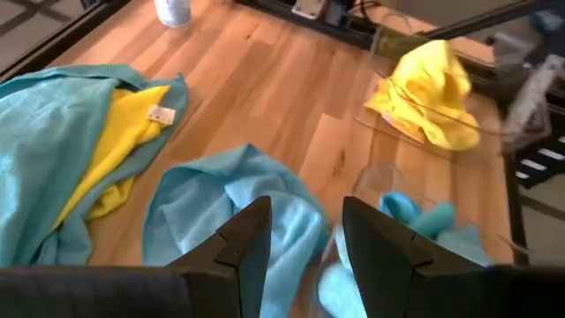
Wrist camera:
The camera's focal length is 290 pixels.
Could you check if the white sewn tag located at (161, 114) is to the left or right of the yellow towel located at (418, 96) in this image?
Left.
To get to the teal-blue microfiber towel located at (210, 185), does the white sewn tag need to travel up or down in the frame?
Down.
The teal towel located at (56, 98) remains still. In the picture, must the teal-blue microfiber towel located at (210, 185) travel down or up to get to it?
Up.
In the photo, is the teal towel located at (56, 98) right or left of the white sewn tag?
Left.
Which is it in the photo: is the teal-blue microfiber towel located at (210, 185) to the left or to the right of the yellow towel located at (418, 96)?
Left.
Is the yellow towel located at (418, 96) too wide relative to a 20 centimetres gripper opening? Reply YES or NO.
NO.
